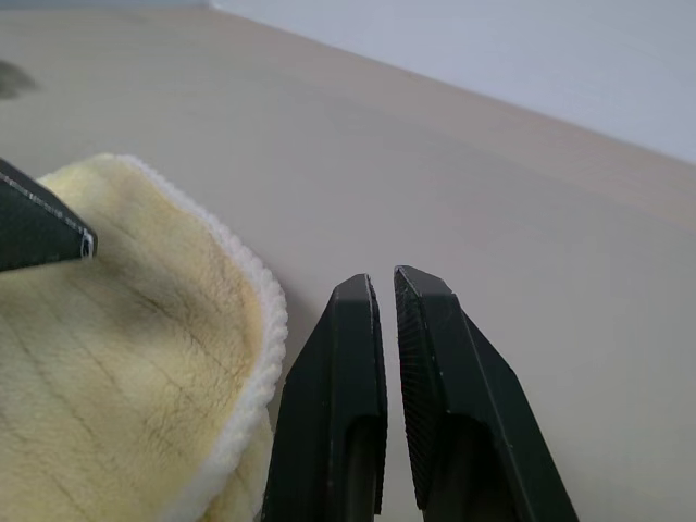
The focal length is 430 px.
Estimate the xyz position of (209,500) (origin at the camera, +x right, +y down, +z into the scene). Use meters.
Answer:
(-0.030, 0.053, 0.094)

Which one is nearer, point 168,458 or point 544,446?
point 544,446

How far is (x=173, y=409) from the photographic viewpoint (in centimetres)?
11.2

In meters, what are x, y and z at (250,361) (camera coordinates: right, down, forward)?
(-0.026, 0.029, 0.122)

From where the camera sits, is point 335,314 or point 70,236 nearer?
point 335,314

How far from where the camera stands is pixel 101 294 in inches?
5.55

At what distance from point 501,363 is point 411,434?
0.02 m

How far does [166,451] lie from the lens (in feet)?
0.34

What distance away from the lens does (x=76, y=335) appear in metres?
0.13

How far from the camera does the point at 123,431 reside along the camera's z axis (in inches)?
4.26

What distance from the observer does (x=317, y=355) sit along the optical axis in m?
0.07

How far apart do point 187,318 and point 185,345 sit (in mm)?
10

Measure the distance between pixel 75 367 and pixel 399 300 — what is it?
0.10 m

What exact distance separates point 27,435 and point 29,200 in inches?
2.39

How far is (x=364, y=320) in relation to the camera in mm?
73

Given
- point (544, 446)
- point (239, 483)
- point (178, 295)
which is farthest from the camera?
point (178, 295)

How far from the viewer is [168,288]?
0.14m

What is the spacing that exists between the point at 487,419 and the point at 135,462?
3.39 inches

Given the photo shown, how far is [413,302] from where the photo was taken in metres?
0.08

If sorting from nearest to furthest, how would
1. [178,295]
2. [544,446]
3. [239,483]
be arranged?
[544,446] → [239,483] → [178,295]

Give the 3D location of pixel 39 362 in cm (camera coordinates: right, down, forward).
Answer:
(-8.9, 3.0, 12.5)

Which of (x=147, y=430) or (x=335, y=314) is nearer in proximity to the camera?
(x=335, y=314)

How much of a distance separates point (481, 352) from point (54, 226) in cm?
10.7
